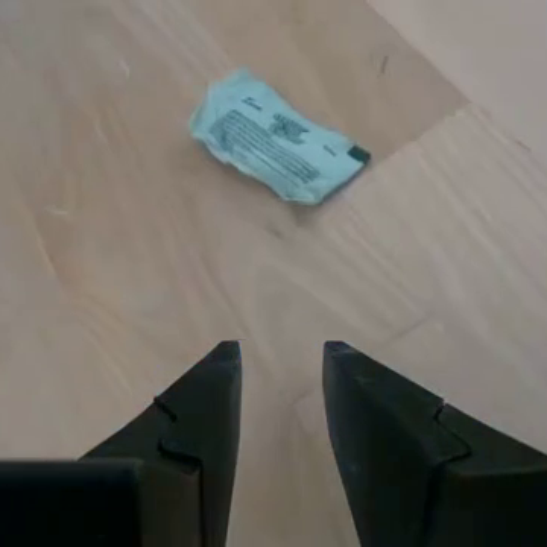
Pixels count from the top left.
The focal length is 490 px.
Q1. Let me know the depth of the pale green sachet at pixel [298, 157]. (in cm)
A1. 14.9 cm or so.

Q2. will need to grip the pale green sachet at pixel [298, 157], how wide is it
(in cm)
A2. I'd put it at 2.5 cm.

